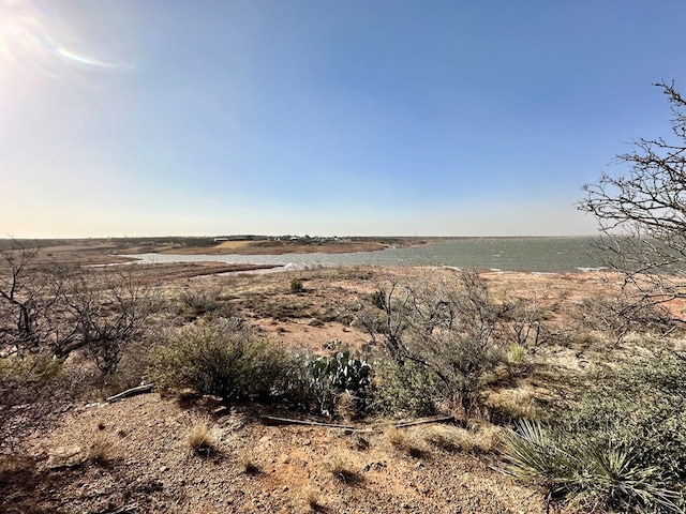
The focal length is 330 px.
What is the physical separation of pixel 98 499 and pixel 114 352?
5.98 metres

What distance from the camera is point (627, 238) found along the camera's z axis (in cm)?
429

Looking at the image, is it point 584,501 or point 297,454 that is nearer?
point 584,501

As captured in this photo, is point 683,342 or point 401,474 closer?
point 401,474

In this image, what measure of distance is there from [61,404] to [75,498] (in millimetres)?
1772

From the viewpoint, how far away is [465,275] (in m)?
9.73

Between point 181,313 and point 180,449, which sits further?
point 181,313

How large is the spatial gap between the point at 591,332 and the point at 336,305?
1505 centimetres

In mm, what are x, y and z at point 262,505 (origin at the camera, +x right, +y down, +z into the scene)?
(-910, 2803, 3684)

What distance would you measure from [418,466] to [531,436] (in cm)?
155

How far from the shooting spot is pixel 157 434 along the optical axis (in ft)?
16.6

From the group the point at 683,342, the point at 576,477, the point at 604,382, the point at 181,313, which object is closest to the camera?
the point at 576,477

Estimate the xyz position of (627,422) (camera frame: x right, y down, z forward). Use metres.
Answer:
(3.33, 1.94, 3.83)

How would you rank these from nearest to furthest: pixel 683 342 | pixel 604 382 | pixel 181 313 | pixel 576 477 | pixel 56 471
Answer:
pixel 576 477
pixel 56 471
pixel 604 382
pixel 683 342
pixel 181 313

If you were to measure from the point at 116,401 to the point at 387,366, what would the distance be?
213 inches

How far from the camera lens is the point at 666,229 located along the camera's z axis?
11.9 ft

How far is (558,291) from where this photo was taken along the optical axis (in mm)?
26734

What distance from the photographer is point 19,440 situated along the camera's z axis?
4105 millimetres

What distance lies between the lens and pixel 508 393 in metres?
6.48

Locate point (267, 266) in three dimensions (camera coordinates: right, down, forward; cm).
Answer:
(-1352, 163, 5859)

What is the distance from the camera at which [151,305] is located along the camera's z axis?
11.5 m

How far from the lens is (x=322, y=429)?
17.8 ft

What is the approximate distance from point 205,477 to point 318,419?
2.25 metres
